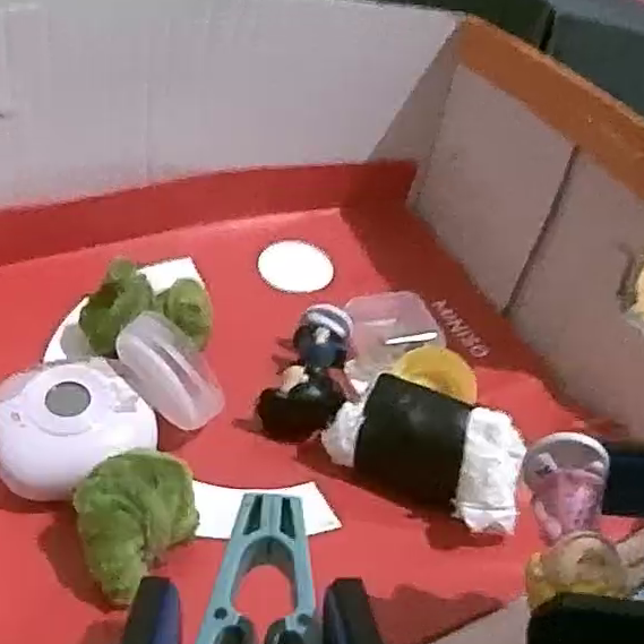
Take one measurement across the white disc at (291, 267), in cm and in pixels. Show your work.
Actual size ≈ 3.3 cm
Edge pixels: (257, 267), (333, 267)
Size in pixels = 333 - 257 = 76 px
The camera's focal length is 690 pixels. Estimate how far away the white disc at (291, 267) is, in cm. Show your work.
Distance from the camera = focal length * actual size / size in pixels = 690 * 3.3 / 76 = 30.0 cm
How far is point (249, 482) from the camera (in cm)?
21.9
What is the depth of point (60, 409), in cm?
19.6
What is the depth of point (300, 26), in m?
0.25
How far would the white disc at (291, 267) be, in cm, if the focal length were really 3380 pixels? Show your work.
Distance from the camera = focal length * actual size / size in pixels = 3380 * 3.3 / 76 = 146.8 cm
